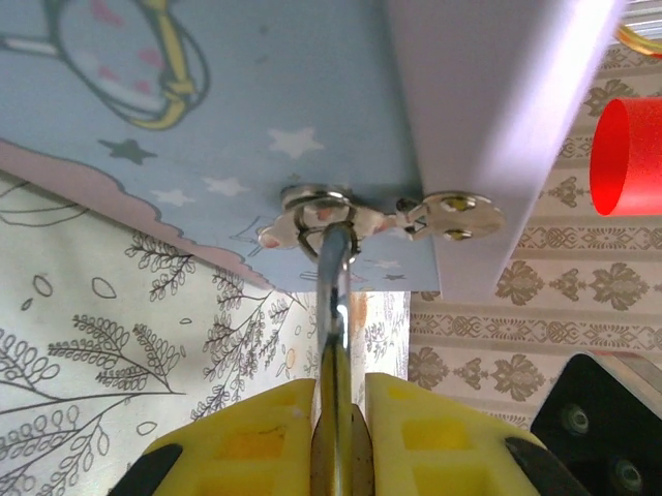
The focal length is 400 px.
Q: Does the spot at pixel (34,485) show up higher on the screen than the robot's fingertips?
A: No.
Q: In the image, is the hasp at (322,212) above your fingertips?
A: Yes.
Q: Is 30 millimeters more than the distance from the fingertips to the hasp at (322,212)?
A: no
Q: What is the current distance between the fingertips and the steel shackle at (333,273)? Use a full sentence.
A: The gap from the gripper tips to the steel shackle at (333,273) is around 3.9 centimeters.
